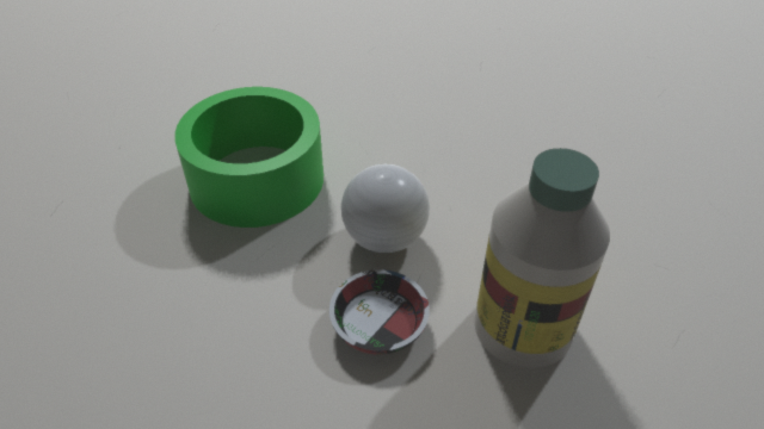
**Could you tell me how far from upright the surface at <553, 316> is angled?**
0 degrees

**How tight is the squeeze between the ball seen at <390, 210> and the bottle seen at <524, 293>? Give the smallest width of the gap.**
51 millimeters

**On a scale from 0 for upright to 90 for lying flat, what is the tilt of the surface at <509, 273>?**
1 degree

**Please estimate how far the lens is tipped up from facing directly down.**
45 degrees

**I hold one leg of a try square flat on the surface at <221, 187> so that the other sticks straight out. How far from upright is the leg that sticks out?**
90 degrees

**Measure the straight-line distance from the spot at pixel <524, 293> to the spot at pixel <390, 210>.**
101 millimeters

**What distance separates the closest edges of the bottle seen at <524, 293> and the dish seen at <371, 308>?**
28 millimeters

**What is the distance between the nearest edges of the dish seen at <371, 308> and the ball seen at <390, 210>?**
13 millimeters

